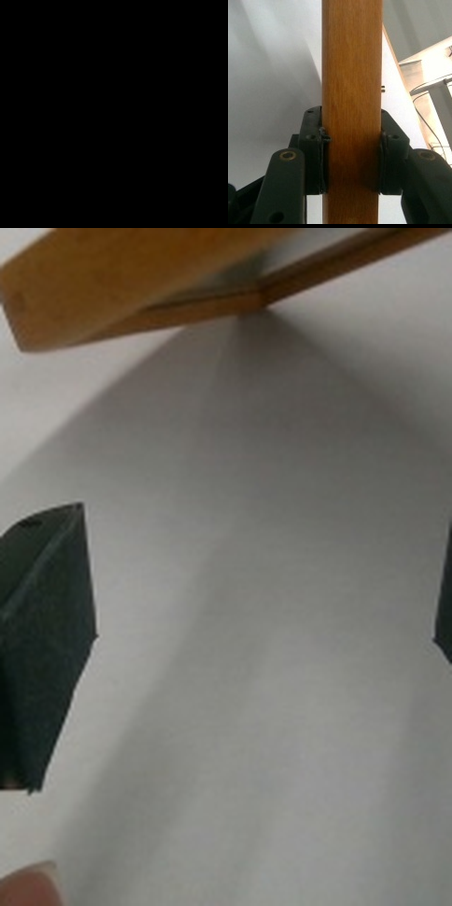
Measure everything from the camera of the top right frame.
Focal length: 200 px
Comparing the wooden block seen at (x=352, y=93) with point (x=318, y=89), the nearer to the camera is the wooden block seen at (x=352, y=93).
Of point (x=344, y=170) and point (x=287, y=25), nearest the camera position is point (x=344, y=170).
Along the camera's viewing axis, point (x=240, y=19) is 0.202 metres out.
